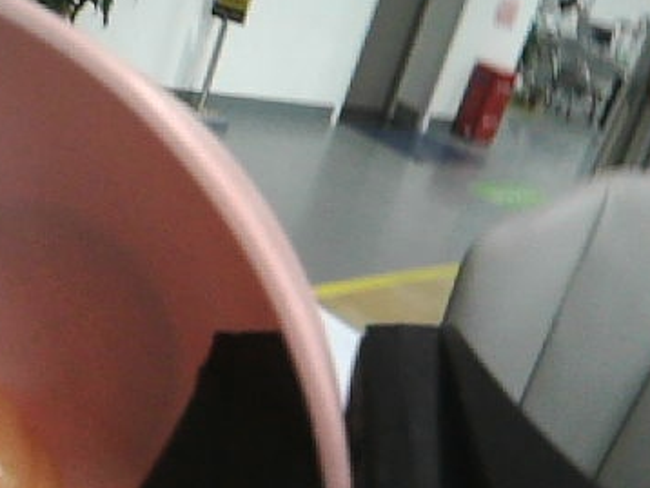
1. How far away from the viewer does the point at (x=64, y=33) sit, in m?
0.105 metres.
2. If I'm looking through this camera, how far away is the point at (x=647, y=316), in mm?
Looks like 1098 millimetres.
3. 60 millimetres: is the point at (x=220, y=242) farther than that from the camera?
yep
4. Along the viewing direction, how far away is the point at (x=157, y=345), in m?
The depth is 0.152 metres.
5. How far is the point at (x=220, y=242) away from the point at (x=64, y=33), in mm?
Approximately 38 millimetres.
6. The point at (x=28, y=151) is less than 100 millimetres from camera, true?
nope
